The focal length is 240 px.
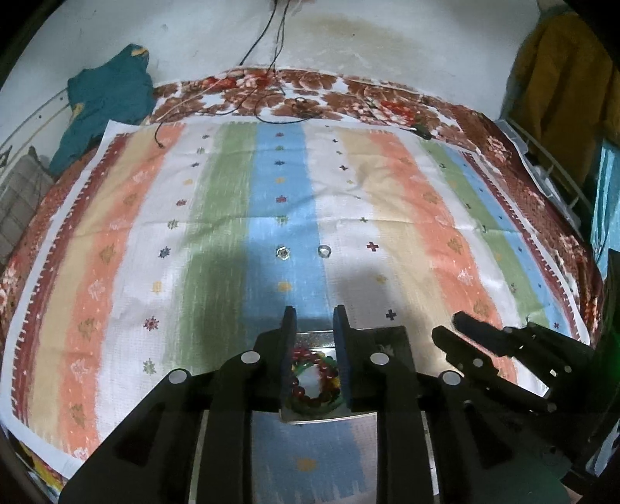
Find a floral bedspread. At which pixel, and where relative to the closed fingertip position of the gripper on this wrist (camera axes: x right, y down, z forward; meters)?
(318, 93), offset (0.015, -0.619, 0.585)

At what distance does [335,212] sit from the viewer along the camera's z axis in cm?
41.1

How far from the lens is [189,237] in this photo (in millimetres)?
339

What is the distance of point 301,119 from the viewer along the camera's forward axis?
0.623 m

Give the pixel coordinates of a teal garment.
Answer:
(105, 105)

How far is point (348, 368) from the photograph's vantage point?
7.6cm

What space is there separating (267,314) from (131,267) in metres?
0.233

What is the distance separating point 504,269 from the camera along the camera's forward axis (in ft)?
1.326

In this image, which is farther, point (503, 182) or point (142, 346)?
point (503, 182)

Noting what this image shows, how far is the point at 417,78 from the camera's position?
771 mm

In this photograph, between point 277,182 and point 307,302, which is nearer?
point 307,302

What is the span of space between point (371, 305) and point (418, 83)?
104.7 cm

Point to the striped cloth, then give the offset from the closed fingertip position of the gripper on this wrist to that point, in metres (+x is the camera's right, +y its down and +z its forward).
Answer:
(407,217), offset (0.181, -0.109, 0.303)

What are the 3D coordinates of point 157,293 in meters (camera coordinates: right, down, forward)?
(-0.219, 0.052, 0.279)

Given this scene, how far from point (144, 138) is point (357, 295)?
2.259 ft

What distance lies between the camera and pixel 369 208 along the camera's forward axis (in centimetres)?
42.8

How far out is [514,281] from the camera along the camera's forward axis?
388 millimetres

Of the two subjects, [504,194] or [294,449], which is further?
[504,194]

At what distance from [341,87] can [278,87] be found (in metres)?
0.238

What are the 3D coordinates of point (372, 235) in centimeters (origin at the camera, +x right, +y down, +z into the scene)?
(9.7, -3.4, 39.2)
